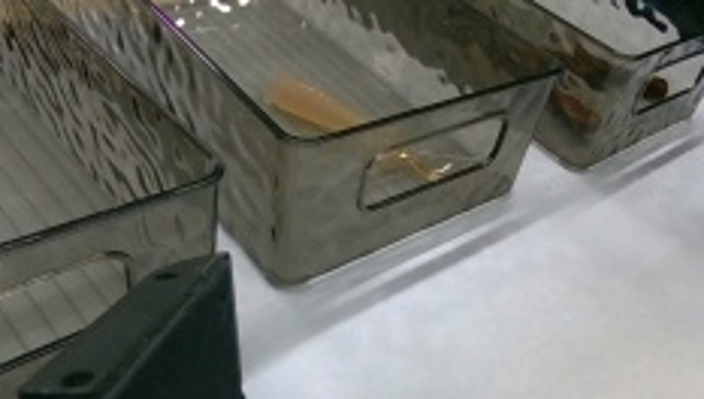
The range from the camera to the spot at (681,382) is 263 mm.
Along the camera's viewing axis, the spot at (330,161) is 242 mm out.
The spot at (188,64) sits 274 mm from the camera.
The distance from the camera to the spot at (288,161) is 235 mm.
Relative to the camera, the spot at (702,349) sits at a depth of 280 mm.
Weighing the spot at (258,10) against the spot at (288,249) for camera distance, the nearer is the spot at (288,249).
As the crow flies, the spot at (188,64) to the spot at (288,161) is 71 mm.
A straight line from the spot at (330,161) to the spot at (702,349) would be 190 mm long.
